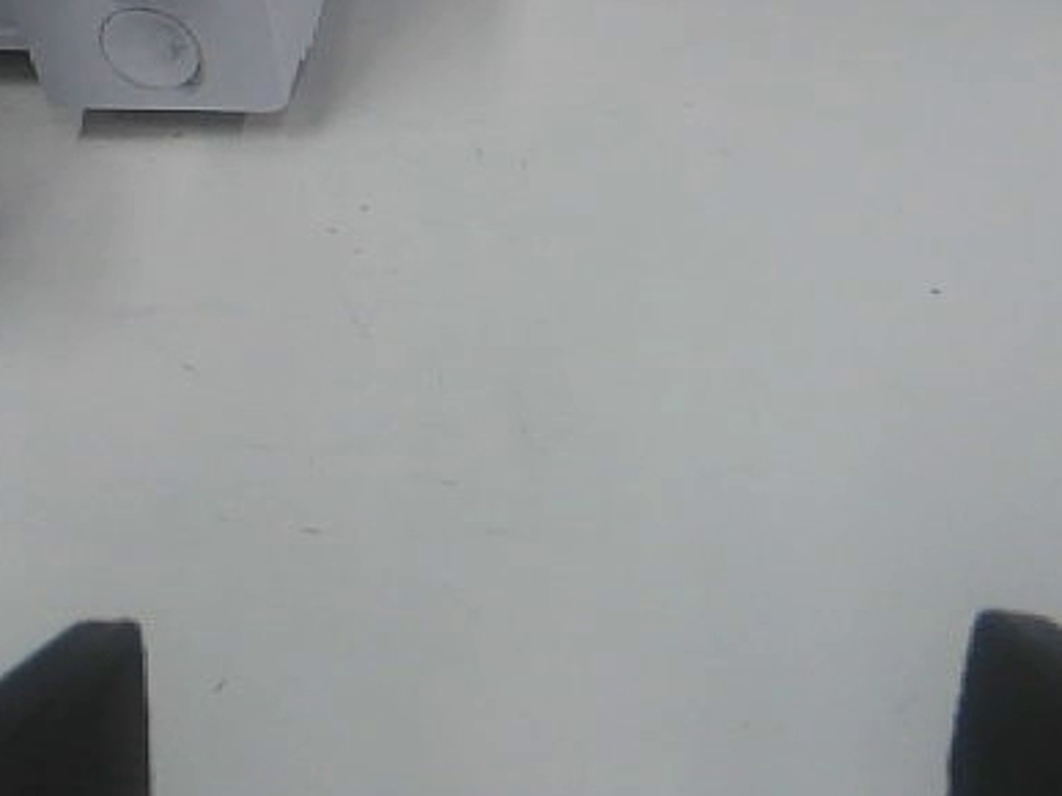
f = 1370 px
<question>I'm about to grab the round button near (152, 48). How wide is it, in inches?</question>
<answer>My estimate is 1.4 in.</answer>
